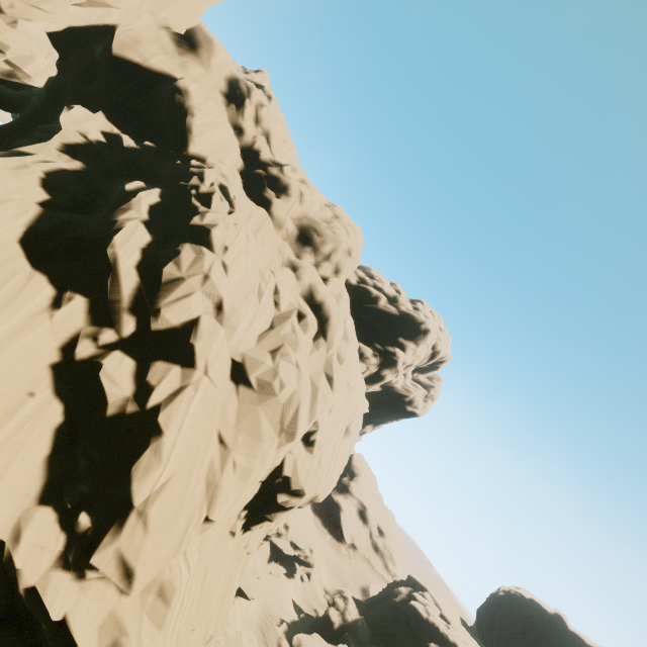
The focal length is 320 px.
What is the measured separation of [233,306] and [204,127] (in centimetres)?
1461

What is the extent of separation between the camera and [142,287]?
44.8 ft

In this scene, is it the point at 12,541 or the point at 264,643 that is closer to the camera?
the point at 12,541

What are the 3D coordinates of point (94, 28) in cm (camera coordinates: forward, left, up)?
(2169, 1535, 1976)

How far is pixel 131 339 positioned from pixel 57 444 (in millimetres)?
4311

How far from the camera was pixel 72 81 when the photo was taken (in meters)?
21.0

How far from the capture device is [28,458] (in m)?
9.67

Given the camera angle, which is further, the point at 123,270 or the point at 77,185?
the point at 77,185

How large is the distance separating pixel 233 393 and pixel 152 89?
2254cm

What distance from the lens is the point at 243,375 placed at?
50.8ft

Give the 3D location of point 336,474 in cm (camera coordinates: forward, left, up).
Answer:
(2252, -88, -1052)

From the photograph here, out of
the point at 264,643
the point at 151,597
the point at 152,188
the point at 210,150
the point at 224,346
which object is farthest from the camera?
the point at 264,643

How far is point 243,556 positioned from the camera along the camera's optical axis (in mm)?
18469

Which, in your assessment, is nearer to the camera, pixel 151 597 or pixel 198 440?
pixel 151 597

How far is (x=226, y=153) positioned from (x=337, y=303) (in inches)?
562

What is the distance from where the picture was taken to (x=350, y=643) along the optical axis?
42500mm

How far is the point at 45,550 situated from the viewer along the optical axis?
870cm

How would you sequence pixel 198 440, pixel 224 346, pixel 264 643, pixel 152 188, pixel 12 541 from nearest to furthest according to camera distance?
1. pixel 12 541
2. pixel 198 440
3. pixel 224 346
4. pixel 152 188
5. pixel 264 643

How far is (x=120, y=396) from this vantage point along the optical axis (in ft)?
38.6

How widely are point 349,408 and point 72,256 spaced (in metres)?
17.3

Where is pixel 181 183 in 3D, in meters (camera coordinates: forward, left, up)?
(18.19, 7.99, 7.87)

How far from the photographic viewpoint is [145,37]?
23375 mm

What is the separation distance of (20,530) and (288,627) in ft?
170
